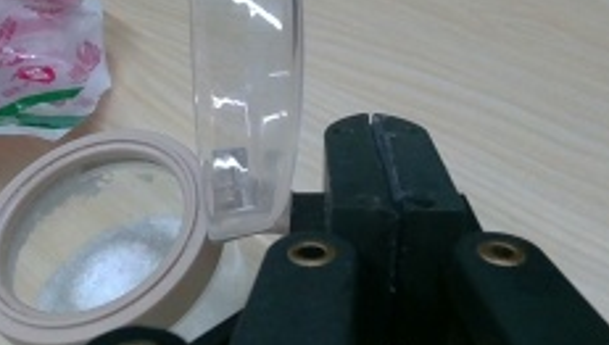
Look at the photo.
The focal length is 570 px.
(1) distance camera point column 349, row 27
(Unit: cm) Digits only.
Solution: 36.8
(2) Camera-to-point column 317, row 309 range? (Unit: cm) Digits only.
Solution: 6.4
(3) Distance of point column 315, row 19 from the lens? (Unit: cm) Digits only.
Solution: 37.8
(4) Which one is farther, camera-wise: point column 388, row 146 or point column 462, row 114?
Solution: point column 462, row 114
(5) How far from the camera would you say point column 336, row 214 is? (Unit: cm) Digits only.
Solution: 8.1
